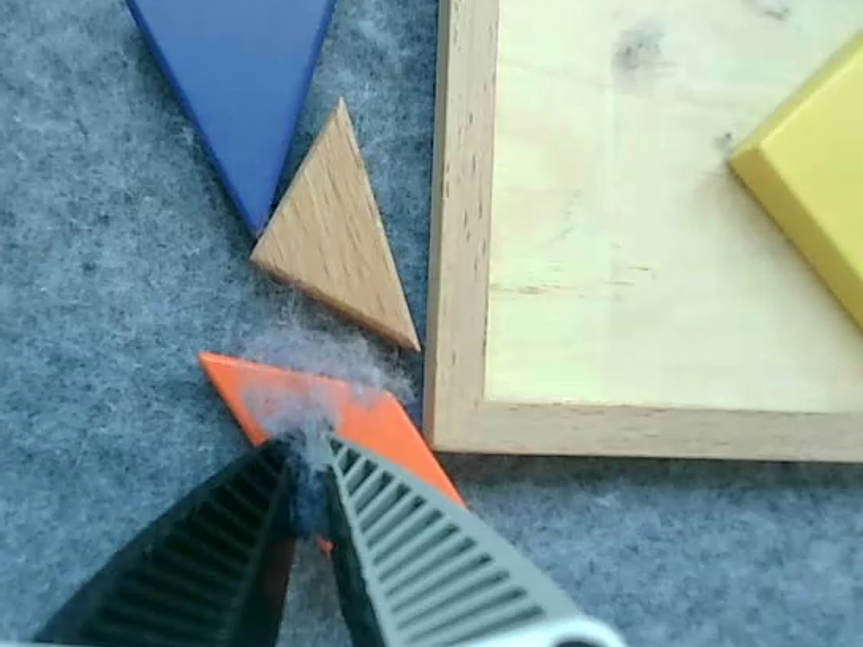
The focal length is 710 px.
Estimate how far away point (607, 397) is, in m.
0.137
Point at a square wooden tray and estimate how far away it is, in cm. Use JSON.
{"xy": [626, 309], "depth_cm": 13.9}
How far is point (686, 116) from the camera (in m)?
0.143
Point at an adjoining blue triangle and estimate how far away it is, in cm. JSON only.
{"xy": [233, 27], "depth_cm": 12.5}
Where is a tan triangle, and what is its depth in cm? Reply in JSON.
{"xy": [323, 242], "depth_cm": 12.5}
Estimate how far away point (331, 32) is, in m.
0.136
